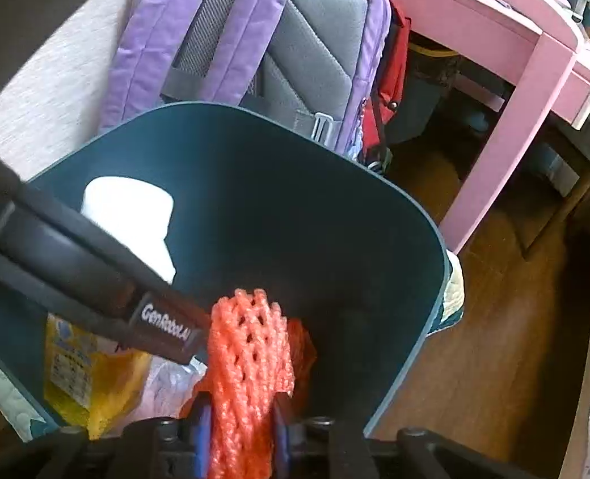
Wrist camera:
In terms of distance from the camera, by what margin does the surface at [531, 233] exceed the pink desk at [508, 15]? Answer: 855 millimetres
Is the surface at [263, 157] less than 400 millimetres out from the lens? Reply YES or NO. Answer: YES
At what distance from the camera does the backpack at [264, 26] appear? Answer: 366 millimetres
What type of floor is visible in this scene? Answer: The floor is brown and appears to be wooden.
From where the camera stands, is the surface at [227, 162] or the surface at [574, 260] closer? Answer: the surface at [227, 162]
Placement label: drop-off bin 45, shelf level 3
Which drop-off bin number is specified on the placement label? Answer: Drop-off bin 45.
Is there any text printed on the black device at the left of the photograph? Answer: Yes, there is text printed on it.
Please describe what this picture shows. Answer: A gripper holds a red-orange foam mesh sleeve over a dark bin containing a white object and some packaging, with a purple and grey backpack and a pink table nearby.
